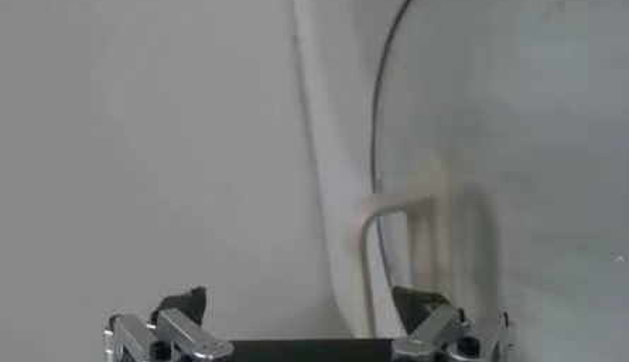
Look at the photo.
Give the depth of the spot at (392,275) relative to the camera. Report lengths in centimetres. Number only.
Answer: 38.3
Which is further off, the spot at (628,323) or the spot at (2,6)?
Answer: spot at (2,6)
Which is farther away in this picture, the spot at (492,146) or the spot at (150,57)?
Answer: spot at (150,57)
Give me the range from the camera to the spot at (17,208). Report lengths in centimetres. Number only.
Answer: 51.6
